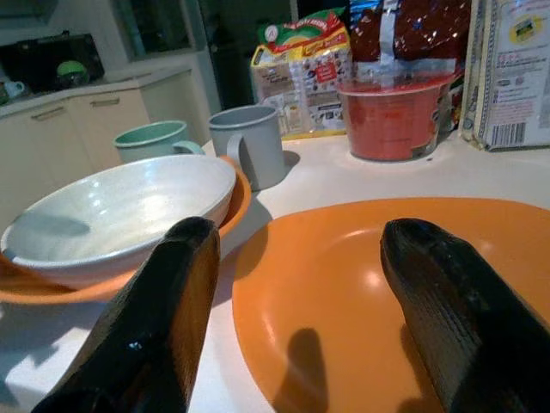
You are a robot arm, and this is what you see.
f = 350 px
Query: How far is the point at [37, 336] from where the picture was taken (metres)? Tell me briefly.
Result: The camera sees the point at [37, 336] at a depth of 0.247 metres.
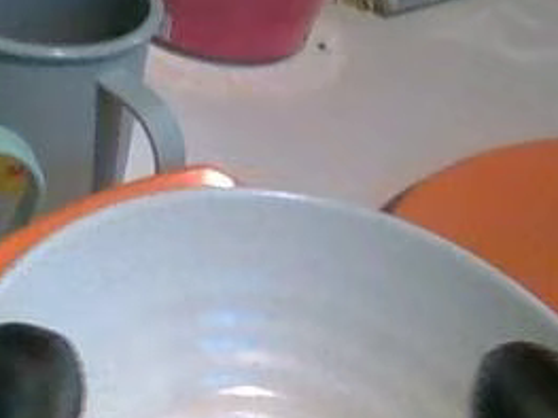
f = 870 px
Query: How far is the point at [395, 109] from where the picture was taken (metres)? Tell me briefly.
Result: The camera sees the point at [395, 109] at a depth of 0.442 metres.
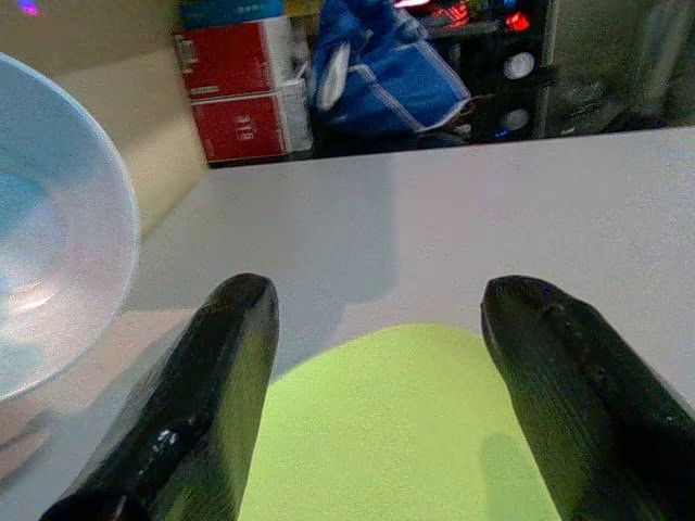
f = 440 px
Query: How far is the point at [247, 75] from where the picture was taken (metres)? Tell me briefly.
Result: The camera sees the point at [247, 75] at a depth of 0.700 metres.
